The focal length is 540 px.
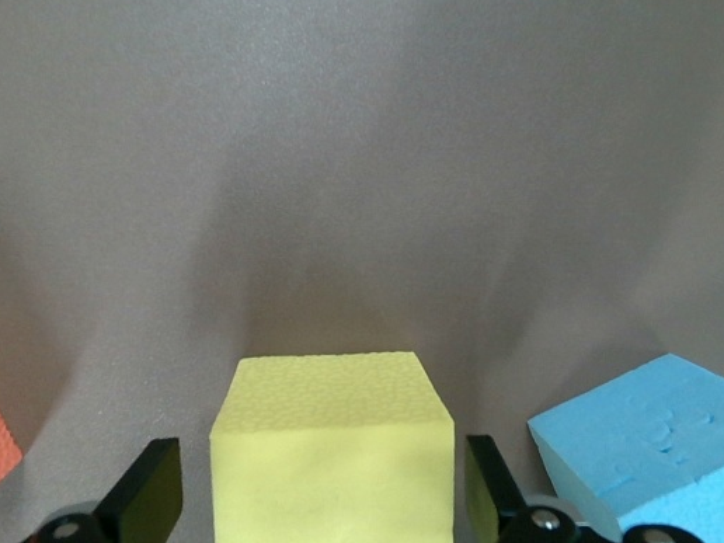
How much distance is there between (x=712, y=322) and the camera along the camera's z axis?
20.0 cm

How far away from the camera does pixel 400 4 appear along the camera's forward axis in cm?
17.2

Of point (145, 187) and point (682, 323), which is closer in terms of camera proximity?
point (145, 187)

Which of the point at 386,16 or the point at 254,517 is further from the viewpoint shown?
the point at 386,16

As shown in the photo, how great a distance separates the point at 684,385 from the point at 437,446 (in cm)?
10.5

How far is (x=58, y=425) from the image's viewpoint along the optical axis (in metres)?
0.185

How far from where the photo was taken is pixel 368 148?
179mm

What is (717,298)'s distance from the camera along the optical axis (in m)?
0.198

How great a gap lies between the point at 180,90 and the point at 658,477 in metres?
0.183

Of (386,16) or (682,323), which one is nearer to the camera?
(386,16)

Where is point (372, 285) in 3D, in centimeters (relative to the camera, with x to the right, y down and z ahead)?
(0.4, 0.5, 18.6)

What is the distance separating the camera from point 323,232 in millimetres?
182

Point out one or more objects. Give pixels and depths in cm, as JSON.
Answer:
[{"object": "yellow block", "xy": [334, 467], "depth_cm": 12.9}]

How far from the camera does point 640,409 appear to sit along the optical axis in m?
0.181

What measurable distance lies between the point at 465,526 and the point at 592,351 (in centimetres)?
8.0

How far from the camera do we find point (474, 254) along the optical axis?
7.37 inches

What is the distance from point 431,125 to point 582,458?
0.117 metres

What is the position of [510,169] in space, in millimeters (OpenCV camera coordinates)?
(50, -35, 184)
